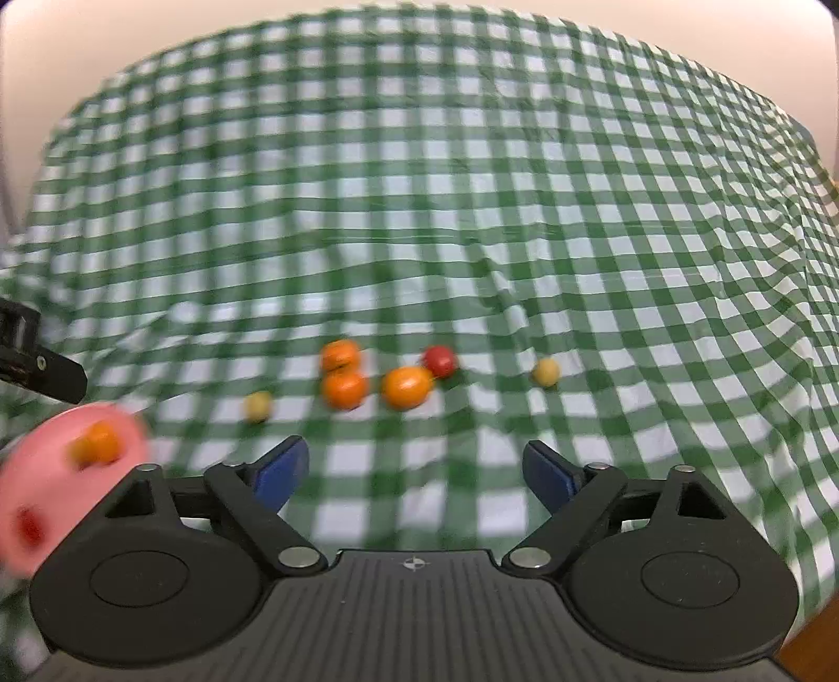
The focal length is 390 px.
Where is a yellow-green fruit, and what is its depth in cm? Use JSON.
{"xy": [546, 372], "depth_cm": 36.5}
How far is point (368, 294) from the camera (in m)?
0.48
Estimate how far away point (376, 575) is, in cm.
5.3
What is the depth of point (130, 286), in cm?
46.6
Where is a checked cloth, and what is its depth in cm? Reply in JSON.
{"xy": [505, 188], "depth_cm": 52.8}
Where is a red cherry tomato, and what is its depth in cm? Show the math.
Pixel: (438, 358)
Edge pixels: (427, 348), (452, 373)
Apparent span = sqrt((452 - 427)**2 + (373 - 348)**2) = 35 px
Real span ~ 3.6 cm
Depth = focal length * real span / apparent span = 390 * 3.6 / 35 = 40.1 cm
